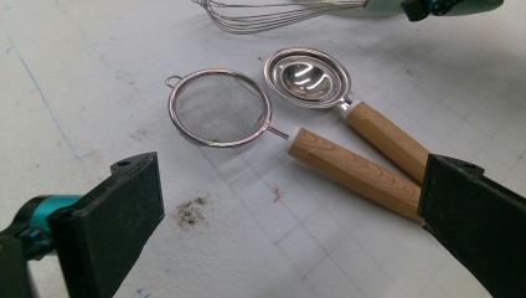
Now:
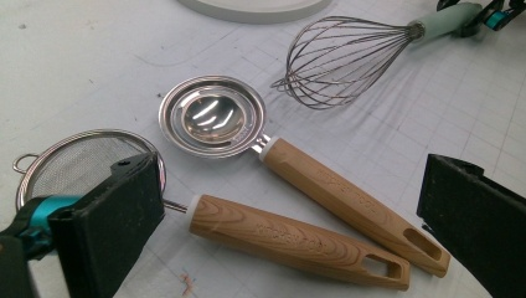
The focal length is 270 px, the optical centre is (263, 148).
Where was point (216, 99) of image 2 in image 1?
[309, 66]
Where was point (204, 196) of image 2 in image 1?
[303, 128]
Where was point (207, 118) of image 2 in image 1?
[302, 79]
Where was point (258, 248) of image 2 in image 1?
[342, 174]
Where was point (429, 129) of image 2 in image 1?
[496, 123]
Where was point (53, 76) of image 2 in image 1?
[178, 32]
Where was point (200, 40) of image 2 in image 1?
[294, 22]
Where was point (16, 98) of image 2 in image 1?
[152, 44]
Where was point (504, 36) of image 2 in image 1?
out of view
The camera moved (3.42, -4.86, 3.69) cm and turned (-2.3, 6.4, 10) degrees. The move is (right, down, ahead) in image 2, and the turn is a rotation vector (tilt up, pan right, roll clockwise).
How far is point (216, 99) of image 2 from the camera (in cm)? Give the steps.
In image 1: (309, 66)
Lens distortion: small
Corrected for the turn = (309, 66) rotated by (2.3, -6.4, -10) degrees = (263, 51)
Shift in y = 51 - 99 = -48 px
Pixels from centre = 51 - 148 = -97 px
Depth = (focal length * move down - pixels from centre * move ahead) / shift = (270 * (-4.86) - (-97) * 3.69) / (-48) = (-1312.2 - (-357.93)) / (-48) = -954.27 / (-48) = 19.9 cm
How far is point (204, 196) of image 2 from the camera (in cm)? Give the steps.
In image 1: (303, 128)
Lens distortion: small
Corrected for the turn = (303, 128) rotated by (2.3, -6.4, -10) degrees = (268, 113)
Shift in y = 113 - 196 = -83 px
Pixels from centre = 113 - 148 = -35 px
Depth = (focal length * move down - pixels from centre * move ahead) / shift = (270 * (-4.86) - (-35) * 3.69) / (-83) = (-1312.2 - (-129.15)) / (-83) = -1183.05 / (-83) = 14.3 cm
